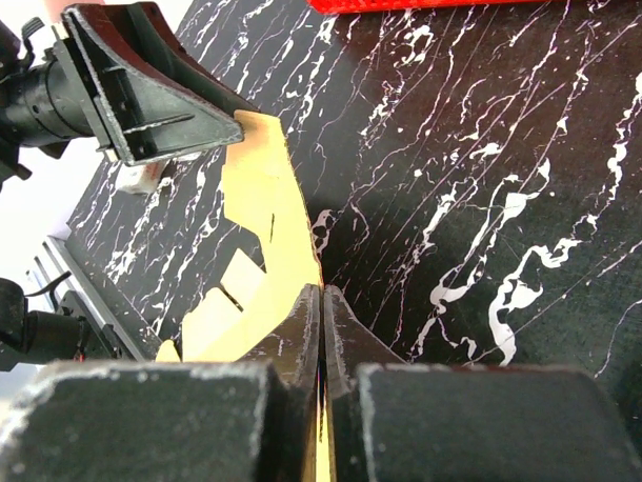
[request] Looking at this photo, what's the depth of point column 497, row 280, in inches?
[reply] ~10.2 in.
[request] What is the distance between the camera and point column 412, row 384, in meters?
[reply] ~0.033 m.
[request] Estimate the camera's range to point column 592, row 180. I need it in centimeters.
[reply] ~24.5 cm.
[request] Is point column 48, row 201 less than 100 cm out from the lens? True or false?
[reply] True.
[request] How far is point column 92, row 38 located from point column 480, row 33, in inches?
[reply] ~11.2 in.
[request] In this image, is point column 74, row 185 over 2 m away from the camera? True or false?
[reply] False.
